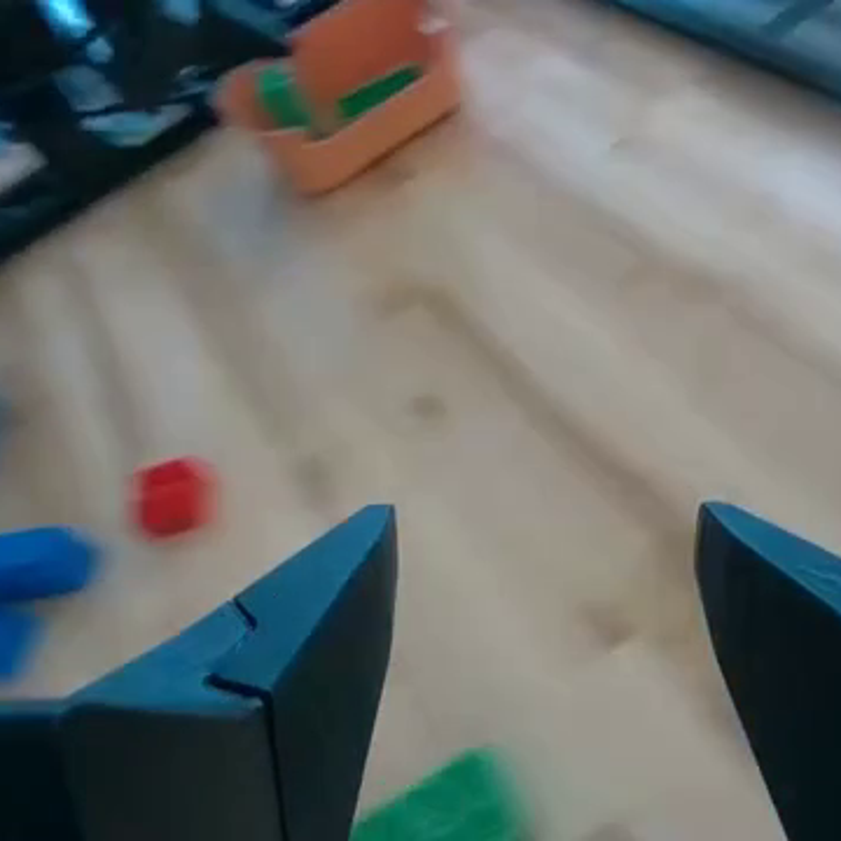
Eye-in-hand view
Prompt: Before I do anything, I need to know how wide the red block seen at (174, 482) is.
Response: 3.5 cm.

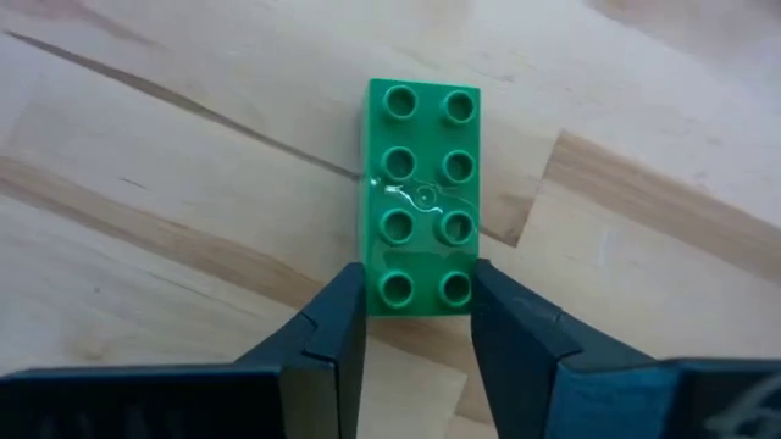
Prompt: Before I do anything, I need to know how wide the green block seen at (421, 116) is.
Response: 3.1 cm.

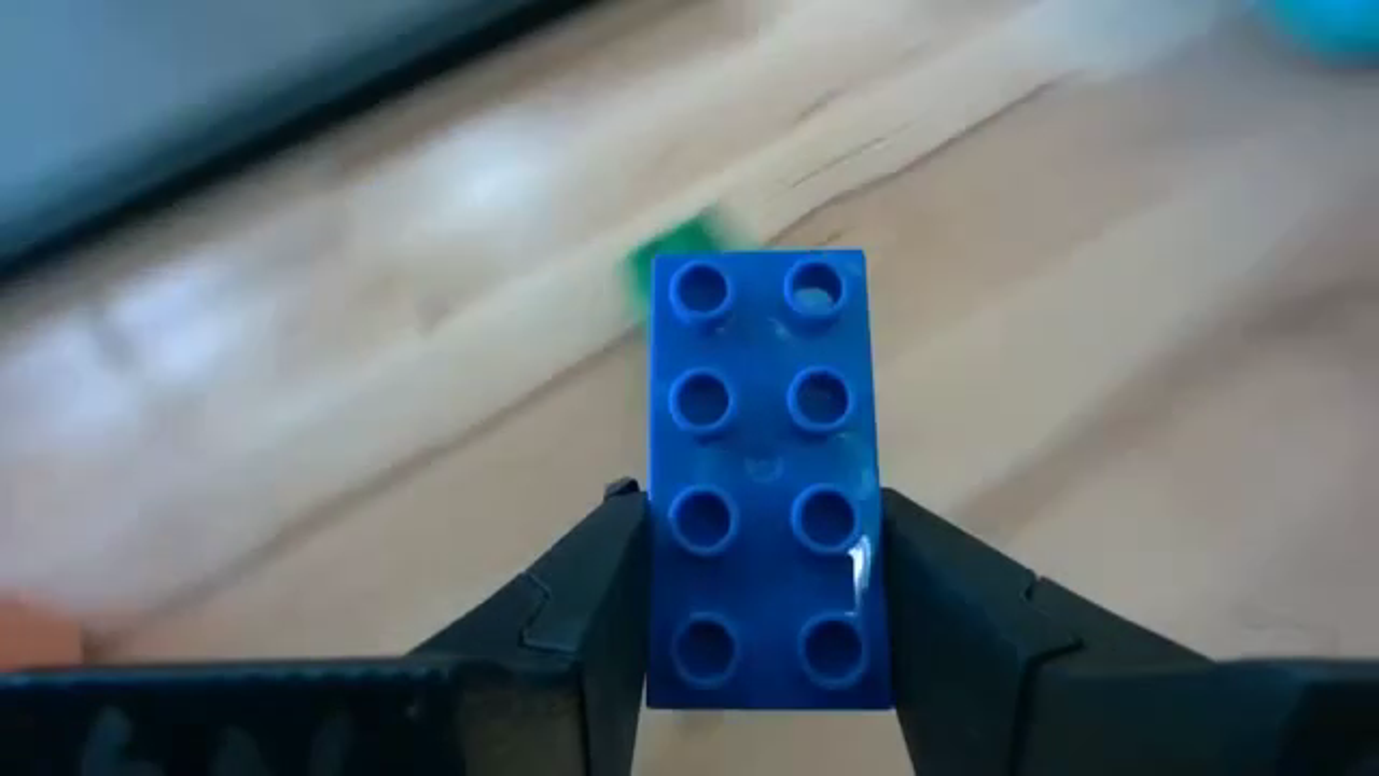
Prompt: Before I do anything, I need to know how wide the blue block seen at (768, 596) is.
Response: 3.1 cm.

